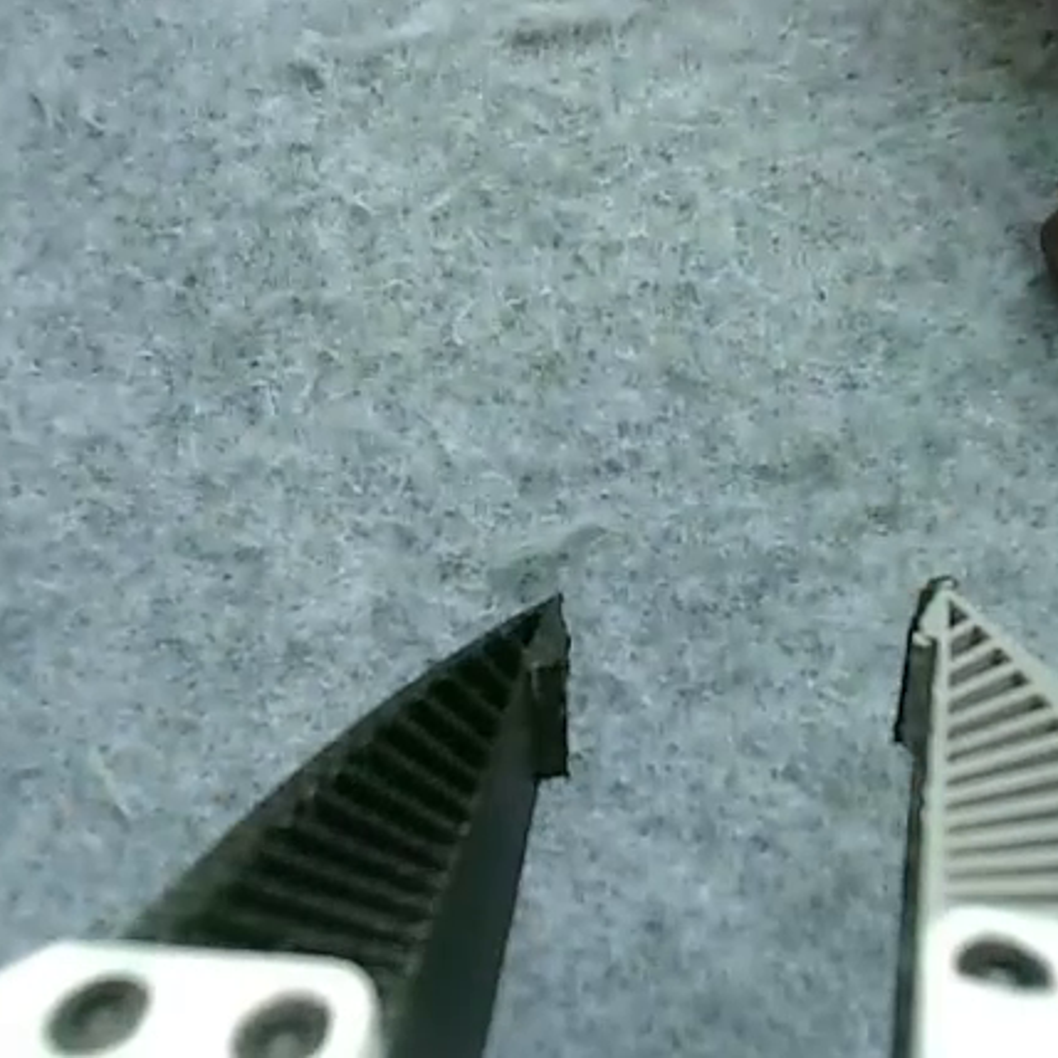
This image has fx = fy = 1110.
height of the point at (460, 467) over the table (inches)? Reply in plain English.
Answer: Its height is 0.0 inches.
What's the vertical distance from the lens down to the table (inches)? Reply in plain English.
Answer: The camera is at 5.9 inches.
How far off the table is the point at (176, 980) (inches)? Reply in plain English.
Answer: Its height is 3.0 inches.
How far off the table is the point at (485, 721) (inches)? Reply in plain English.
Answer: It's 1.6 inches up.
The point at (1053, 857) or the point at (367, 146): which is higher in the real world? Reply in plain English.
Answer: The point at (1053, 857) is higher.
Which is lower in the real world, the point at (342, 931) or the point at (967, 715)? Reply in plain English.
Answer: It's the point at (967, 715).
